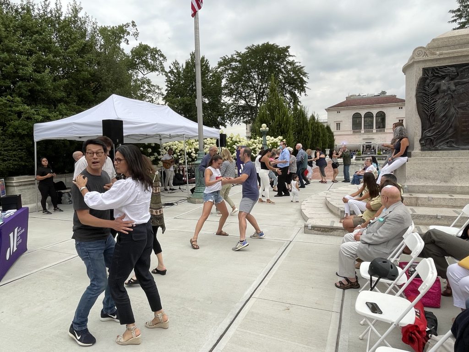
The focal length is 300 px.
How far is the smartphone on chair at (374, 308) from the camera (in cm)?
239.5
